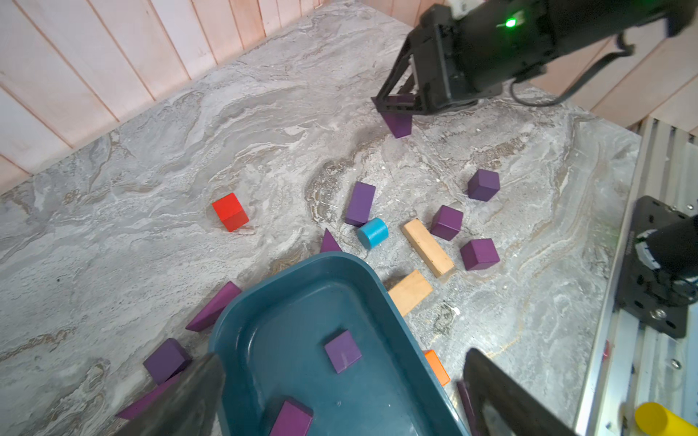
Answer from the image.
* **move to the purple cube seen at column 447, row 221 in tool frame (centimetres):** right by 13.3, then down by 5.2, then forward by 21.6
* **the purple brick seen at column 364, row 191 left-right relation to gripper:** right
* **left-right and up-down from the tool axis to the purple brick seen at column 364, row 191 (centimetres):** right by 3.0, then down by 3.0
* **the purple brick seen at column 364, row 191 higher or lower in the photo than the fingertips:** higher
